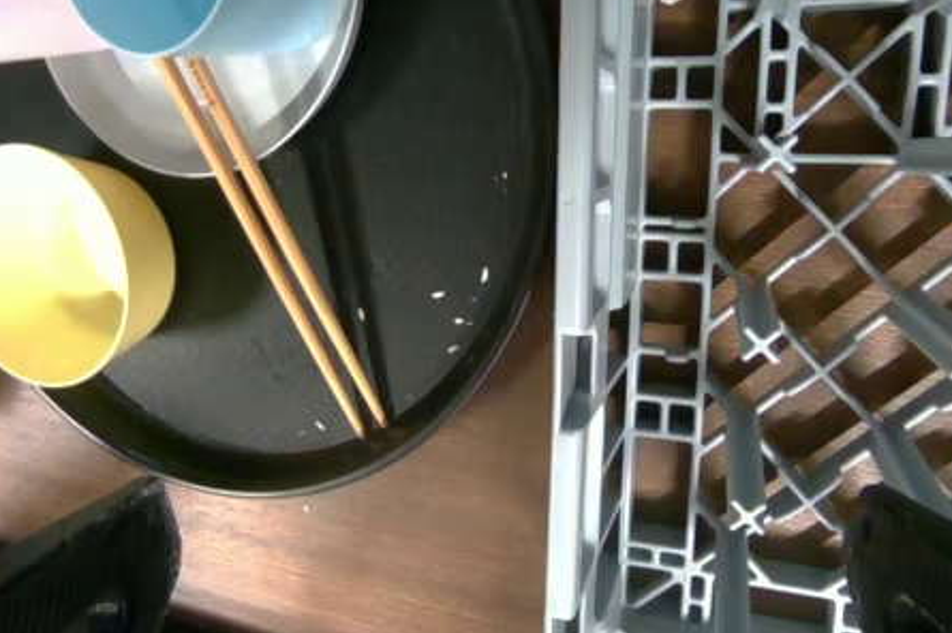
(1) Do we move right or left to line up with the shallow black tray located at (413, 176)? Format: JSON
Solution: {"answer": "left"}
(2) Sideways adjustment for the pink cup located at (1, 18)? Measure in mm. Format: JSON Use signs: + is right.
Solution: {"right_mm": -195}
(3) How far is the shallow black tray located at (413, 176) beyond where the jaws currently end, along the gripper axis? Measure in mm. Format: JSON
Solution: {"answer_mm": 235}
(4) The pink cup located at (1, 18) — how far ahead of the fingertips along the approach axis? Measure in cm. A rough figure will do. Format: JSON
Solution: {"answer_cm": 21}
